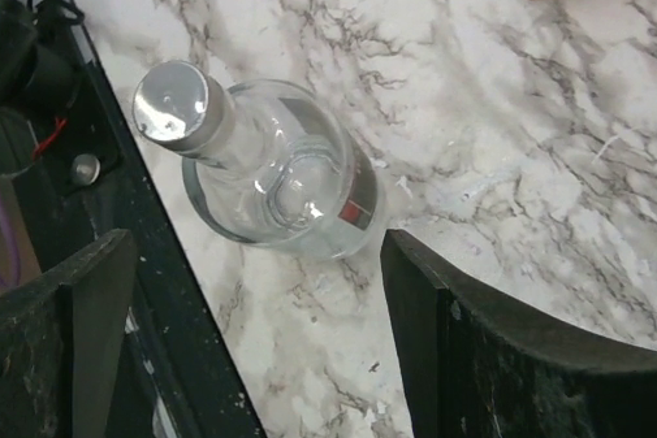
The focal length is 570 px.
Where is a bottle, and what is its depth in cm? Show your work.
Location: (282, 187)
Edges: (242, 243), (274, 81)
Span in the image = sqrt((274 - 242)^2 + (243 - 81)^2) = 165 px
Actual span ≈ 8.4 cm
Depth = focal length * actual span / span in the image = 570 * 8.4 / 165 = 29.0 cm
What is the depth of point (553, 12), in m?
0.40
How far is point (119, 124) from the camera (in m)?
0.50
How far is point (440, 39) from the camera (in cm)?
42.4
